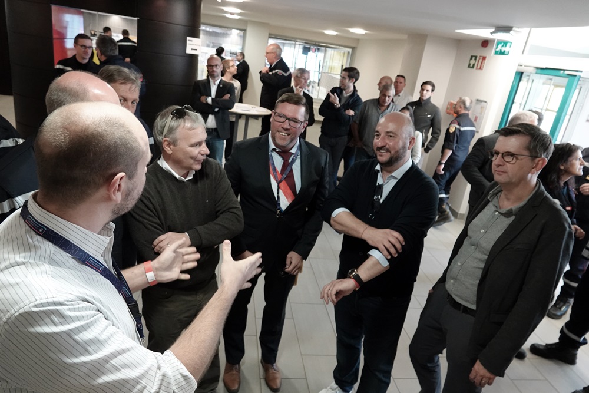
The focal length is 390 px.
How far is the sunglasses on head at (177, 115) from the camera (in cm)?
150.0
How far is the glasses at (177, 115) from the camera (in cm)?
150.0
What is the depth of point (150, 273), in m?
1.090
